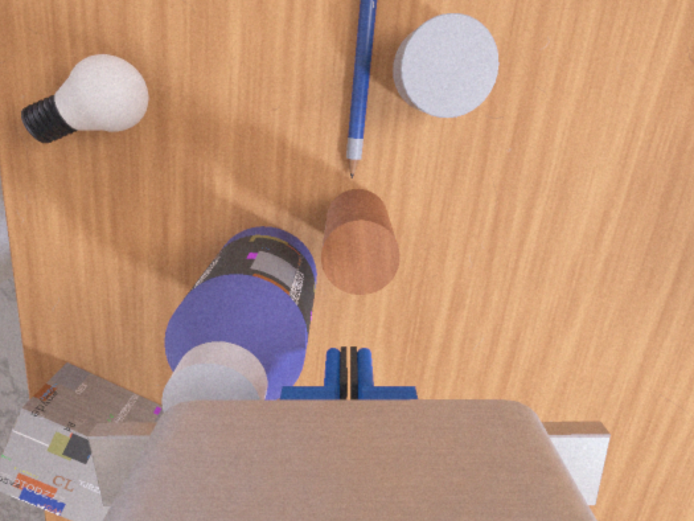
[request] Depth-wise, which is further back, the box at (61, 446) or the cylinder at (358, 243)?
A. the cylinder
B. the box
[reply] B
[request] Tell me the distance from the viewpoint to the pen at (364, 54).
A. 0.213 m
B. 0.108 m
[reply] A
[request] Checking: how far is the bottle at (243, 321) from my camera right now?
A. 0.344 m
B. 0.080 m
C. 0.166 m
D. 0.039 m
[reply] C
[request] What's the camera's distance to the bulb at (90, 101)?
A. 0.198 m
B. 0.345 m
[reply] A
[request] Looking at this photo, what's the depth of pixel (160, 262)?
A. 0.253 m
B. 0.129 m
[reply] A
